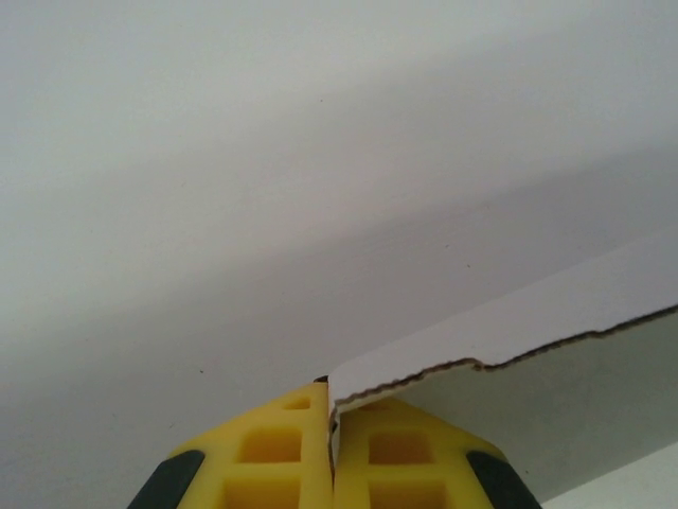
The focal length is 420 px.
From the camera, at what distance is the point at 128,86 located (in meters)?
0.24

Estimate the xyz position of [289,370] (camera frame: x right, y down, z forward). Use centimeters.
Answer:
(-2.0, 5.1, 18.3)

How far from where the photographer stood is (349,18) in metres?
0.25

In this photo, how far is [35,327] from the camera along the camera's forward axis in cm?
19.5

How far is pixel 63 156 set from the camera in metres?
0.23

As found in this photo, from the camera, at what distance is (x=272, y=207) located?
0.21 m

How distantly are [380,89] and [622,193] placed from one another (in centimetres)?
13.4

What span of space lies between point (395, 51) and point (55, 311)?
0.739 feet

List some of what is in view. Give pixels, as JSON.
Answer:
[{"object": "paper box", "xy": [530, 361]}]

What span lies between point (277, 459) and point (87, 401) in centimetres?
15.1

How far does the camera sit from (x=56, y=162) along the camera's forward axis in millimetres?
224

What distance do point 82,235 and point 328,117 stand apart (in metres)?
0.14

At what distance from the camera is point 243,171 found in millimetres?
217

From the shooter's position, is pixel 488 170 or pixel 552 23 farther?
pixel 552 23

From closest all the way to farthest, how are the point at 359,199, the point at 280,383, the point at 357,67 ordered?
the point at 280,383, the point at 359,199, the point at 357,67

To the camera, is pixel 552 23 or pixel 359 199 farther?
pixel 552 23

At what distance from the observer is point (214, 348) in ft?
0.62

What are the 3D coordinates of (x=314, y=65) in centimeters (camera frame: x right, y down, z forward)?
(-1.2, -10.8, 23.7)
